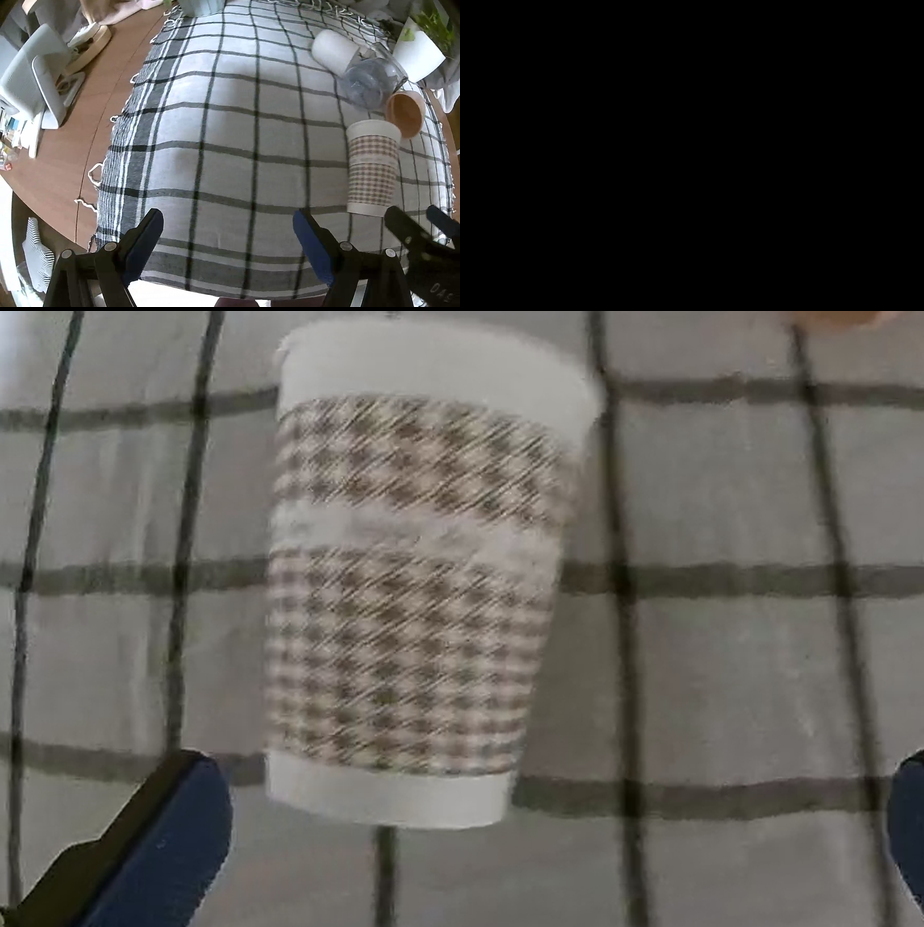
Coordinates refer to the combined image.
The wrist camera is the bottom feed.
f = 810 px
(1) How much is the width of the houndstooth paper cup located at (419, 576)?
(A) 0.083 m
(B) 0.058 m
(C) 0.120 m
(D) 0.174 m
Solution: (B)
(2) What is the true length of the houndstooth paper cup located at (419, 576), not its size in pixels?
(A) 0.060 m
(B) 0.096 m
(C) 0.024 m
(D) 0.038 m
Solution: (B)
